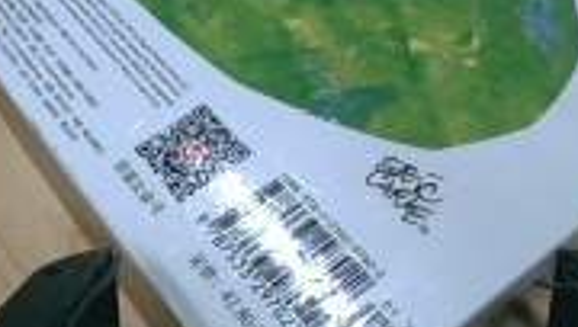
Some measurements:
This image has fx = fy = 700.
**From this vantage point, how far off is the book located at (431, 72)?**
Estimated at 10.5 cm.

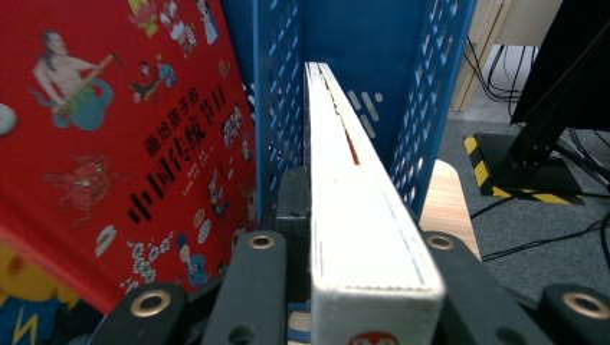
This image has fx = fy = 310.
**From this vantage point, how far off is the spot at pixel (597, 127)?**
Estimated at 106.3 cm.

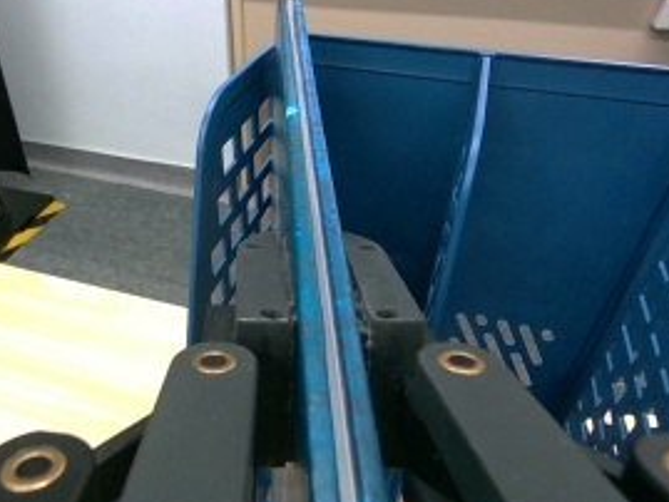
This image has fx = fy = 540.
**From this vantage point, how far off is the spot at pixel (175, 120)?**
Estimated at 154.4 cm.

